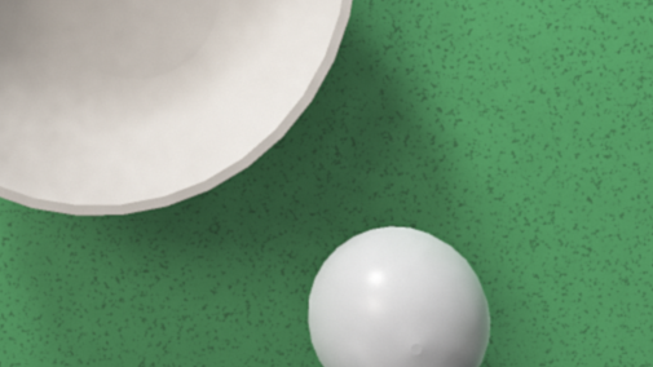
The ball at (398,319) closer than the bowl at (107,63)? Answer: Yes
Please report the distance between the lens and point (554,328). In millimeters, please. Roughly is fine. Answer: Around 194 mm
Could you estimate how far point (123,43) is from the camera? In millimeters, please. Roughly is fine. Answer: Around 176 mm
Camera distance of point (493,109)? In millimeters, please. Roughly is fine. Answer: Around 188 mm
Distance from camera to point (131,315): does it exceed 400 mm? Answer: No
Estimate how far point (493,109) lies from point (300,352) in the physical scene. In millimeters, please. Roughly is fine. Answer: Around 117 mm
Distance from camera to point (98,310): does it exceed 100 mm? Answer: Yes
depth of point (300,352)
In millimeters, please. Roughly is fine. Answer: Around 189 mm
